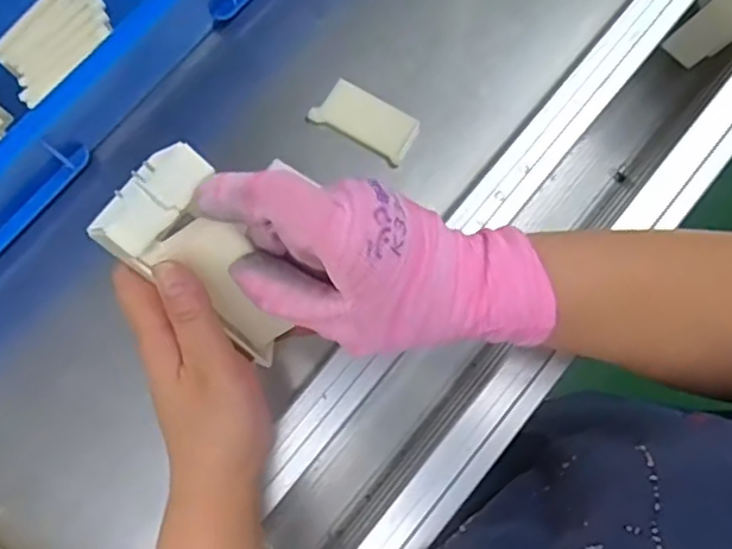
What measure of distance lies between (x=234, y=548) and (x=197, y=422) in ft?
0.18

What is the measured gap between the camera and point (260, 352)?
0.33 metres

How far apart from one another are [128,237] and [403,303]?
113 millimetres

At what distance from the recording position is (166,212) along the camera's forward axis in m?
0.27

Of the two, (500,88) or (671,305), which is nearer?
(671,305)

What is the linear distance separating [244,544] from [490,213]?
0.22 metres

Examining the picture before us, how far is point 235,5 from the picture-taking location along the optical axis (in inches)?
20.67

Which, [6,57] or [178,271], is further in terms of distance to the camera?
[6,57]

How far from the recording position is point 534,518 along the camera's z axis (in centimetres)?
30.0

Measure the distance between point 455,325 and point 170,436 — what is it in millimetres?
133

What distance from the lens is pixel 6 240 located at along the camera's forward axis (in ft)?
1.64

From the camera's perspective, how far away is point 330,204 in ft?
0.85

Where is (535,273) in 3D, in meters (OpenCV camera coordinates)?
(0.075, 0.000, 0.296)

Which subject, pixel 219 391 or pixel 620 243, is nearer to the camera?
pixel 219 391

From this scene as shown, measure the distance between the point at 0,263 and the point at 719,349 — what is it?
0.48 metres

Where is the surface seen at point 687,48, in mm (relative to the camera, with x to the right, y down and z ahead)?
(226, -159, 473)

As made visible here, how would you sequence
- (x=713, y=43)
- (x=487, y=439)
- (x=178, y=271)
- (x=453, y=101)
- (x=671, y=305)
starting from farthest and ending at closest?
(x=453, y=101), (x=713, y=43), (x=487, y=439), (x=671, y=305), (x=178, y=271)

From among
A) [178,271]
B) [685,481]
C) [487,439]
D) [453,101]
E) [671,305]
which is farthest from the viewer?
[453,101]

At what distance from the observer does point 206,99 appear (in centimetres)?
56.2

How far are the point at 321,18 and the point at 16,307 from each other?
0.33m

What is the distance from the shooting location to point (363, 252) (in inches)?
10.14

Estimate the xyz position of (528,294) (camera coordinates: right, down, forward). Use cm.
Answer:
(7.1, 0.9, 29.5)

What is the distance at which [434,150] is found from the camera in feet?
1.73
